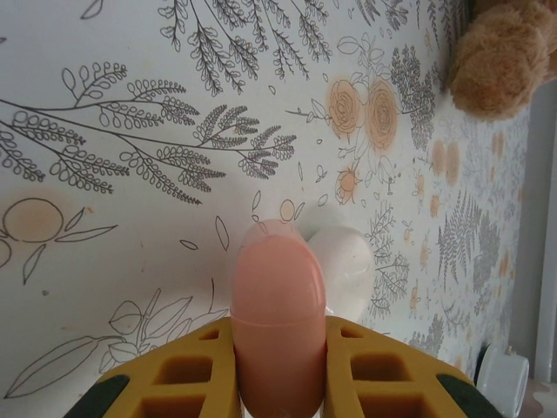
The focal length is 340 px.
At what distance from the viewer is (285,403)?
7.3 cm

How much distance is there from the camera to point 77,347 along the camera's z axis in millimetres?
88

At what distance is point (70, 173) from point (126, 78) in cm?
3.0

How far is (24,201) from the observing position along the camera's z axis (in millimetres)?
78

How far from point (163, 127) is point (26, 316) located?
6.0 centimetres

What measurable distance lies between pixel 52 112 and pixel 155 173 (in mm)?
30

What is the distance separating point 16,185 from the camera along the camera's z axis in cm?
7.6

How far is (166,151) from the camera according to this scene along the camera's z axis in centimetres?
10.3

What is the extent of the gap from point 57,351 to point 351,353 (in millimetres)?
72

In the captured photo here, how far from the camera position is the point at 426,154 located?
26.1cm

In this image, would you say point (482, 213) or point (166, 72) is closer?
point (166, 72)

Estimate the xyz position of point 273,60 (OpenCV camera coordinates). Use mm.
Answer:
(0, -58, 133)

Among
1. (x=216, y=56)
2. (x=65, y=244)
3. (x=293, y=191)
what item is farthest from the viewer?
(x=293, y=191)

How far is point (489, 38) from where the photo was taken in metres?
0.238

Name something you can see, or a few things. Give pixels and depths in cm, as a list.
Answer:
- coral charging case (278, 313): 7.0 cm
- white case (348, 265): 14.5 cm

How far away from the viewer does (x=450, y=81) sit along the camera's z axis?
26.9 centimetres

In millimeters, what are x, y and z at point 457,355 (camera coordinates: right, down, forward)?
(203, 163, 378)

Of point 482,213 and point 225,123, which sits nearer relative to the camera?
point 225,123
